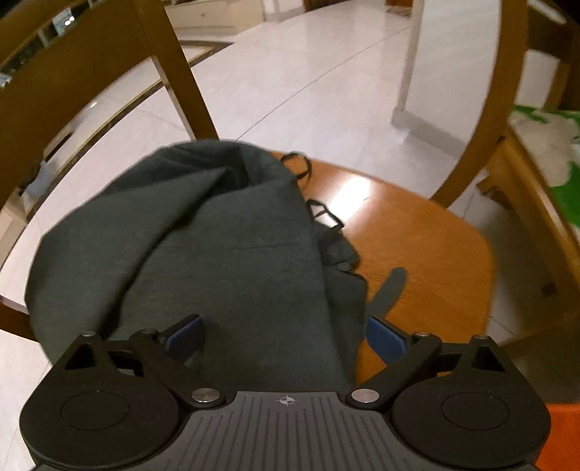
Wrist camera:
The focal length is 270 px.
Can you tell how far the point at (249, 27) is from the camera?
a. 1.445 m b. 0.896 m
a.
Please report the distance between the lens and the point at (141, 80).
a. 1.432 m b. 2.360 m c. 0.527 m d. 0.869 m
a.
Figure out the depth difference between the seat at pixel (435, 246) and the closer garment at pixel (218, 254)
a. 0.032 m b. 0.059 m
a.
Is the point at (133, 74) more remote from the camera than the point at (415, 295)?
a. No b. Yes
b.
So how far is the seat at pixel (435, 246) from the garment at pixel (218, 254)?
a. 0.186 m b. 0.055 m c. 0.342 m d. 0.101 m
a.
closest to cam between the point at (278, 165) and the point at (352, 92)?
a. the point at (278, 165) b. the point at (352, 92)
a.
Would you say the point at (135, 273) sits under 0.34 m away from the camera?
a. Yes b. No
a.
